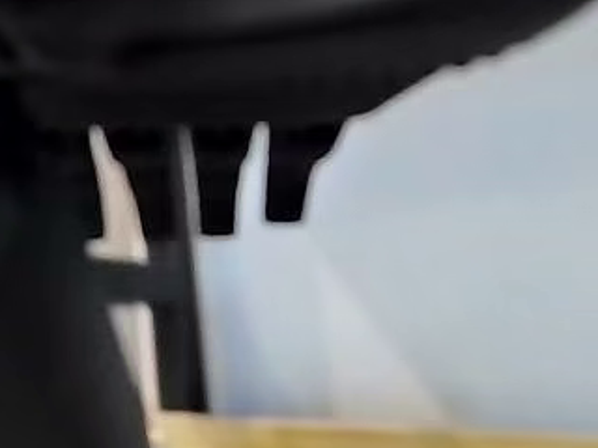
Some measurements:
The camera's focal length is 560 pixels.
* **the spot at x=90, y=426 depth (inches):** 3
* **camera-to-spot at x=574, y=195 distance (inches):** 9
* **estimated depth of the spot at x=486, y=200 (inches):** 10
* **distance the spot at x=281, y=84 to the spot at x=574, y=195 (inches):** 8
